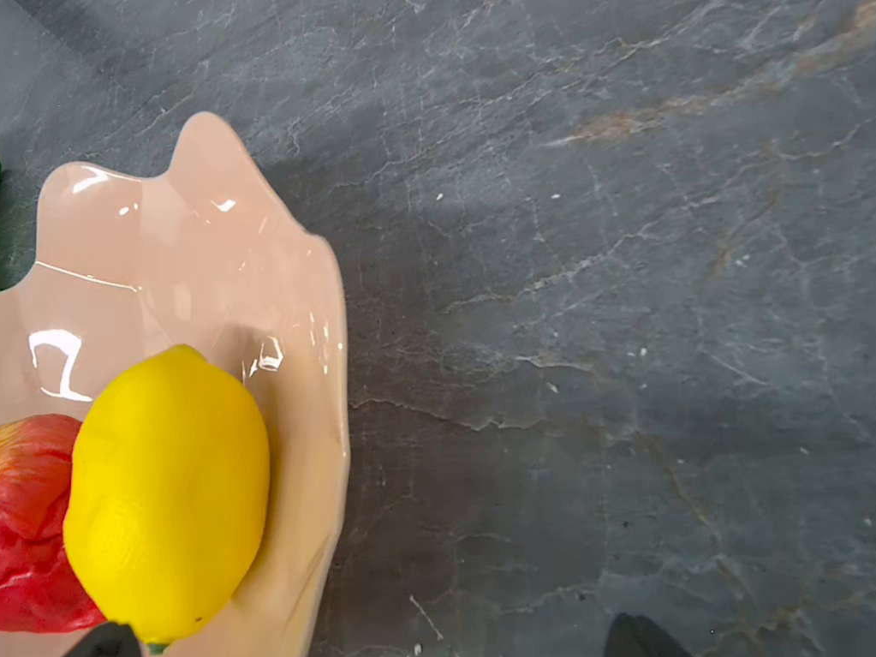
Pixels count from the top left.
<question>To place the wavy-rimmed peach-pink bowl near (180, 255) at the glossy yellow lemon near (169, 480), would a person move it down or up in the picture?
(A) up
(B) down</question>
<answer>B</answer>
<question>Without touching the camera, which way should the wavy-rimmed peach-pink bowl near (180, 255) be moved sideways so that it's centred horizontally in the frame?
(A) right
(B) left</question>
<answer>A</answer>
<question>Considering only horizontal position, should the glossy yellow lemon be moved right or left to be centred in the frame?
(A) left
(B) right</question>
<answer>B</answer>
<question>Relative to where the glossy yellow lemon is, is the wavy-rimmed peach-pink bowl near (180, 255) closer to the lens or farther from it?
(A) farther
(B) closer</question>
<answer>A</answer>
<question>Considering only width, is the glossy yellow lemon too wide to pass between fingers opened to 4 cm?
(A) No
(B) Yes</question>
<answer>B</answer>
